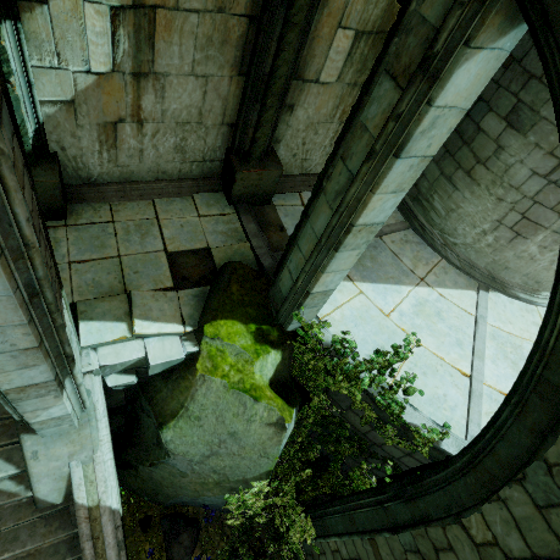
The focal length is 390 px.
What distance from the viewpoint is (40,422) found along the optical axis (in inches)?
188

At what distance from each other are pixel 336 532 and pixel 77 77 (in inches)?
307

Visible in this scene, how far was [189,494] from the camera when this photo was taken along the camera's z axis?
7.49 m

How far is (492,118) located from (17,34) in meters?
7.88

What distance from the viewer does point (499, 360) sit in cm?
787

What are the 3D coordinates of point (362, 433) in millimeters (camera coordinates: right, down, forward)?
(1475, 2781, 7393)

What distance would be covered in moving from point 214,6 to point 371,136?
338 cm

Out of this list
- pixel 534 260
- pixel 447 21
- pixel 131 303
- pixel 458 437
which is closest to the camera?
pixel 447 21

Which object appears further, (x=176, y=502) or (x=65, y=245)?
(x=176, y=502)

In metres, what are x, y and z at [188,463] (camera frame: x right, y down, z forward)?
(-1.64, 3.20, 6.92)

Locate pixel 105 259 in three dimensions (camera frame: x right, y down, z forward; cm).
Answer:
(-303, -37, 652)

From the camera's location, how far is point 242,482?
7117mm

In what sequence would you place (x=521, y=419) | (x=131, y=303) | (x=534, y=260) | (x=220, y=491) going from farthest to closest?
1. (x=534, y=260)
2. (x=220, y=491)
3. (x=131, y=303)
4. (x=521, y=419)

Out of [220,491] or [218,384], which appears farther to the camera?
[220,491]

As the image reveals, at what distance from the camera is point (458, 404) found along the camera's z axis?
277 inches

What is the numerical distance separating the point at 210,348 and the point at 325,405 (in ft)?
8.58

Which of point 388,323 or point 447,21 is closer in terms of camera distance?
point 447,21

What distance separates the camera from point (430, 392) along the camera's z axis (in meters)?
7.01

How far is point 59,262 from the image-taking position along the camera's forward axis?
6231mm

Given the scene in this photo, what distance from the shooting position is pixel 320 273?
548 centimetres

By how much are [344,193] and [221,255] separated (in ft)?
10.9

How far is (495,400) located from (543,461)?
4806 mm

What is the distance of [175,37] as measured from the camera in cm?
546
